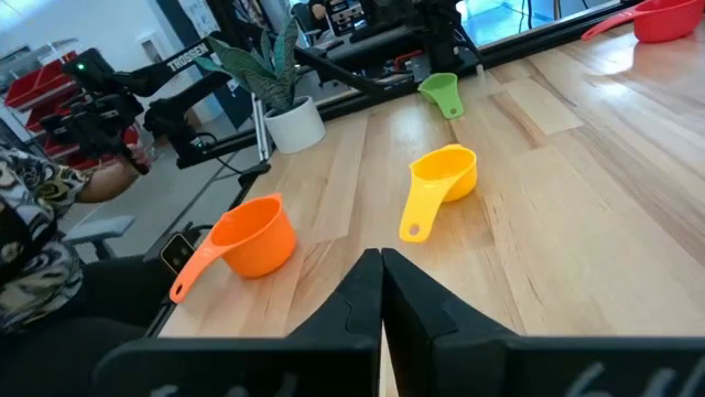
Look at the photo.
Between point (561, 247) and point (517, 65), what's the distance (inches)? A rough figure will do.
Around 18 inches.

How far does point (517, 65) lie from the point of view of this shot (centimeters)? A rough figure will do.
Somewhere near 62 centimeters.

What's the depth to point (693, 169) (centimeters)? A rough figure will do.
Point (693, 169) sits about 28 centimeters away.

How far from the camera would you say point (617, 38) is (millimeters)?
560 millimeters or so.

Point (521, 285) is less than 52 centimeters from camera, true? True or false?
true

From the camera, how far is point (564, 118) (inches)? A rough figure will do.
Point (564, 118) sits about 17 inches away.

